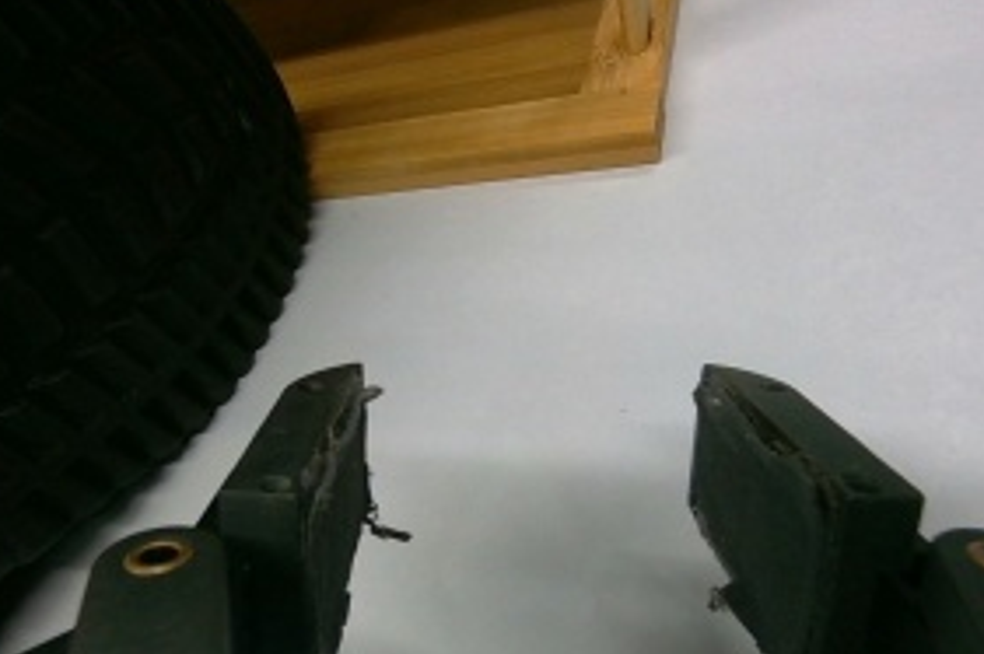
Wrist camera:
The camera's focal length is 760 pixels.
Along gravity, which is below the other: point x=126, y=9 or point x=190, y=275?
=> point x=190, y=275
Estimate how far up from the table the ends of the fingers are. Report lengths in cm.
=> 2.8 centimetres
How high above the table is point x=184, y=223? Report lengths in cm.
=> 3.4 centimetres
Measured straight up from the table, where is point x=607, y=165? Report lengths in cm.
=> 0.0 centimetres
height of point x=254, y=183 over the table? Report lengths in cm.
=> 2.5 centimetres
